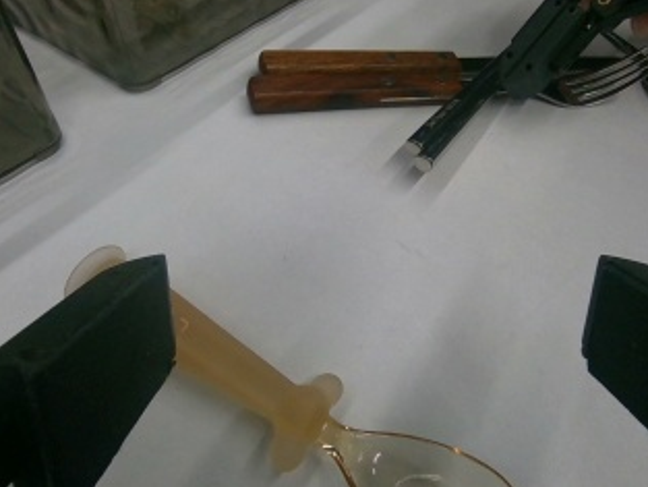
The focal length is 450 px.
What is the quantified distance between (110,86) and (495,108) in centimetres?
17.7

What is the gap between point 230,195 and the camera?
16.8 centimetres

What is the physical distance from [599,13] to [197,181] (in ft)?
0.584

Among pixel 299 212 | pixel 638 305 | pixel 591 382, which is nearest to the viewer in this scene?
pixel 638 305

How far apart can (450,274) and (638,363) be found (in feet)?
0.272

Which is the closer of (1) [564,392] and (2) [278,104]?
(1) [564,392]

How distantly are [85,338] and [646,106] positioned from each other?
0.272 meters

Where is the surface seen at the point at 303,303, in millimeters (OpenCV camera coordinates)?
(-7, 19, 145)

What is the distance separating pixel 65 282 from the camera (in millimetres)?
142

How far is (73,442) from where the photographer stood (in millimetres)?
62

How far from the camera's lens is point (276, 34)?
0.769 ft

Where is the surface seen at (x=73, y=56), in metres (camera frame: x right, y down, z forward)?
(-0.114, -0.085, 0.207)

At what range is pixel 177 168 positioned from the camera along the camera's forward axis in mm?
174

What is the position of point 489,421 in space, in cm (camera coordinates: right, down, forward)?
(4.8, 5.1, 12.7)

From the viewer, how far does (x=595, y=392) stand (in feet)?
0.440

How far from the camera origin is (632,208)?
0.182m

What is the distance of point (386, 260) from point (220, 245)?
57mm

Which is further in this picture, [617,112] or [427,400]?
[617,112]

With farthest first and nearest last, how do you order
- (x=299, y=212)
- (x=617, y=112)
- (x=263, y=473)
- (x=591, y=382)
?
(x=617, y=112)
(x=299, y=212)
(x=591, y=382)
(x=263, y=473)

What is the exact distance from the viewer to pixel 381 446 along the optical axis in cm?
12.1

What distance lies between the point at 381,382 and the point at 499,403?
0.035 meters

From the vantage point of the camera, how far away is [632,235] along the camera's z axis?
17.3 cm

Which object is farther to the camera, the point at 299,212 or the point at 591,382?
the point at 299,212
